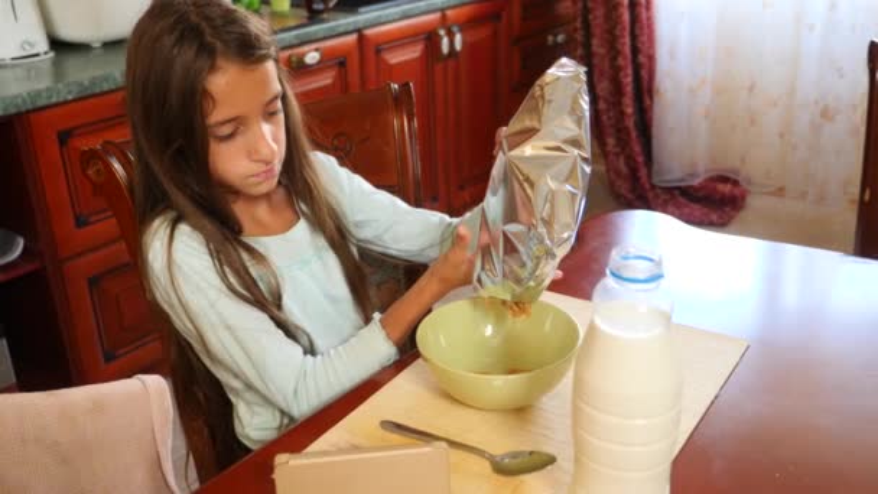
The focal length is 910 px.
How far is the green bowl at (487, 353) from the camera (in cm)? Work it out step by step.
Opposite edges: (415, 340), (579, 340)
Physical size parallel to the image plane ≈ 17.1 cm
Apparent size = 579 − 415 = 164 px
Depth = focal length × physical size ÷ apparent size = 910 × 17.1 ÷ 164 = 94.9 cm
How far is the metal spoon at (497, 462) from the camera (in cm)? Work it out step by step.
Opposite edges: (379, 425), (555, 462)
Physical size parallel to the image plane ≈ 15.1 cm
Apparent size = √((555 − 379)² + (462 − 425)²) = 180 px
Depth = focal length × physical size ÷ apparent size = 910 × 15.1 ÷ 180 = 76.3 cm
